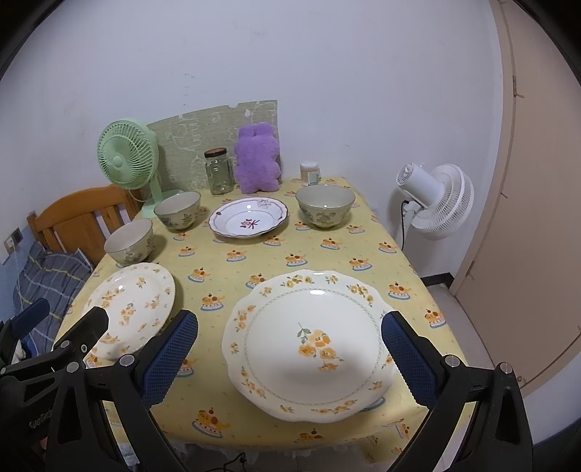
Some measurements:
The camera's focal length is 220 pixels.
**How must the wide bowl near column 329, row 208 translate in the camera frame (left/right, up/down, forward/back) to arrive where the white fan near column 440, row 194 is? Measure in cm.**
Right 42.3 cm; up 10.5 cm; forward 18.4 cm

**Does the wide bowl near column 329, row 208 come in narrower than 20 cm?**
Yep

